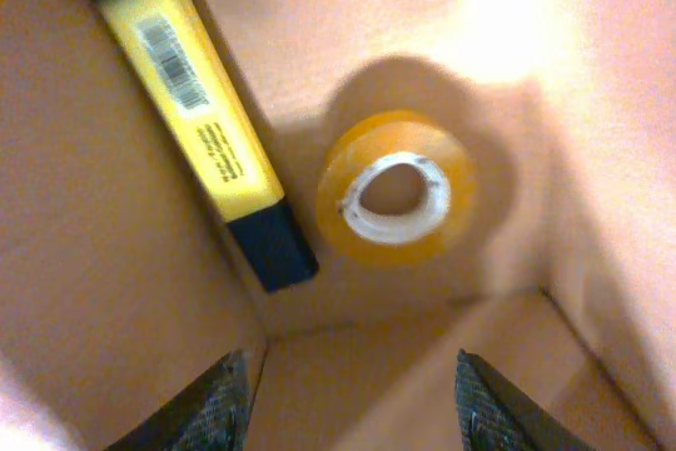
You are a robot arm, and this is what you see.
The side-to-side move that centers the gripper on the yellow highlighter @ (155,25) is 6.1 centimeters left.
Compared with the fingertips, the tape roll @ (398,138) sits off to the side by 1.5 centimeters right.
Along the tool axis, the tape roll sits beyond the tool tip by 6.8 centimeters.
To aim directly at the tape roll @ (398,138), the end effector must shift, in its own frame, up.
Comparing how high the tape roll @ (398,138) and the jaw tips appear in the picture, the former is higher.
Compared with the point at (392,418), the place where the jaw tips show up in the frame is higher.
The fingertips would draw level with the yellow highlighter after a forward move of 6.5 centimeters.
